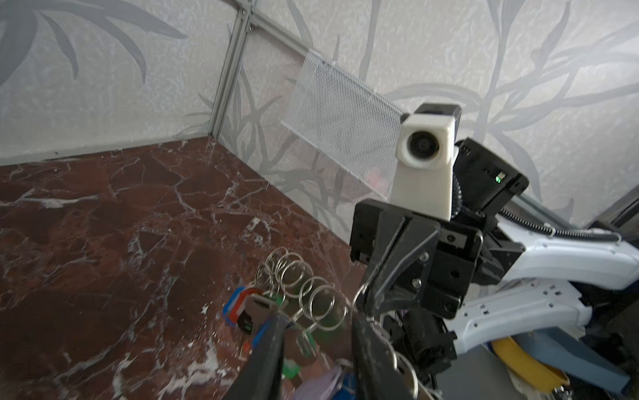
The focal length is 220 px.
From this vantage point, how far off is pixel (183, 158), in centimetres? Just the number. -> 60.4
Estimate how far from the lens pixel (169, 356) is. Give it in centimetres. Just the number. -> 30.0
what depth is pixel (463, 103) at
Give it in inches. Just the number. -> 21.5
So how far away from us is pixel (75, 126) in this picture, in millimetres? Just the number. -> 458
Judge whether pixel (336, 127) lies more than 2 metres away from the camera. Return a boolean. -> false
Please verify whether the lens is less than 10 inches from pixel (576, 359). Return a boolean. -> false
